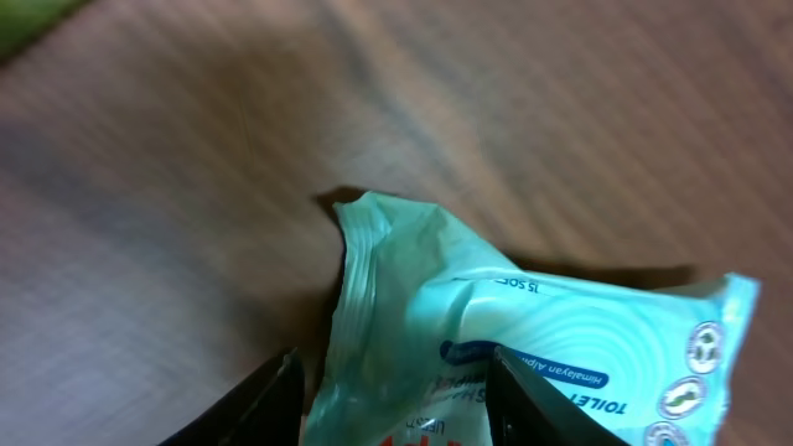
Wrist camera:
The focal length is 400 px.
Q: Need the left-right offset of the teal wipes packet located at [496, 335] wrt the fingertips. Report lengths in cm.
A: 2.6 cm to the right
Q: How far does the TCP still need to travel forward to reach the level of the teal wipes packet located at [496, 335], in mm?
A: 7 mm
